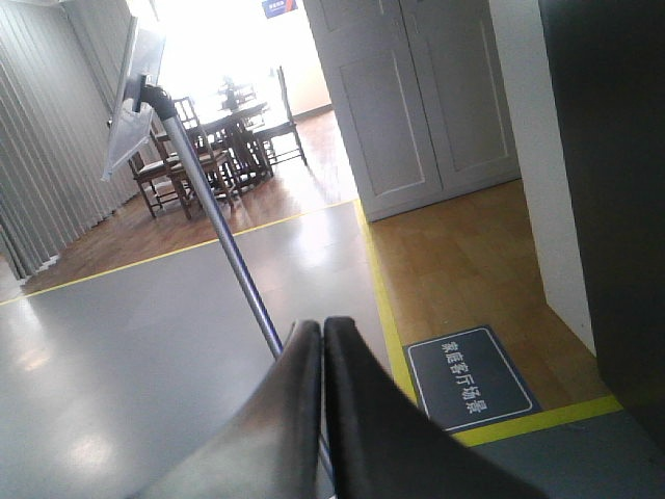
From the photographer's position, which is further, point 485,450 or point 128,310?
point 128,310

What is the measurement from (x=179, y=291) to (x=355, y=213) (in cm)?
117.5

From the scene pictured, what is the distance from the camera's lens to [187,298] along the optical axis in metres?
2.814

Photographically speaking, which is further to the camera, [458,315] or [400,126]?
[400,126]

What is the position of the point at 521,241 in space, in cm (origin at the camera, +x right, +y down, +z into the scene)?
(87.0, 5.1, 220.8)

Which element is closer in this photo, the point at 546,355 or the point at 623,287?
the point at 623,287

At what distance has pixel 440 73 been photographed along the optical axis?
2.748 m

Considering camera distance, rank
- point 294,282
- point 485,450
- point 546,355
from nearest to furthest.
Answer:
point 485,450 < point 546,355 < point 294,282

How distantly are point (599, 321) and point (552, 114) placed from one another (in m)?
0.508

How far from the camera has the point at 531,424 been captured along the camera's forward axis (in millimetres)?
1281

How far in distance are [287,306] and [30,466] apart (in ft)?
3.681

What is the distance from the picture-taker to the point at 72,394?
2.223m

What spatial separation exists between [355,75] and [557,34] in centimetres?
183.3

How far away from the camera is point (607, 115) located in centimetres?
90.4

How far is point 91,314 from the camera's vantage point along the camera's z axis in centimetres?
309.6

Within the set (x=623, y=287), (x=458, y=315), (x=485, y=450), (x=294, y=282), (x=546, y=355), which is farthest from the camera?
(x=294, y=282)

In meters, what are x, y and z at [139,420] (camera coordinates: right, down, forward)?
(-0.643, 0.687, 1.868)

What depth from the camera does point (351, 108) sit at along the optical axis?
110.97 inches

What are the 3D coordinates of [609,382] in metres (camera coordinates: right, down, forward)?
(0.724, 0.378, 1.286)

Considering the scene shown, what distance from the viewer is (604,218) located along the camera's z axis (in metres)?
1.040

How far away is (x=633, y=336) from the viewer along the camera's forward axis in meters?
1.068

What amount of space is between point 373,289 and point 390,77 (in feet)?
3.999

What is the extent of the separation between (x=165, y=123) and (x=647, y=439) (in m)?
1.200
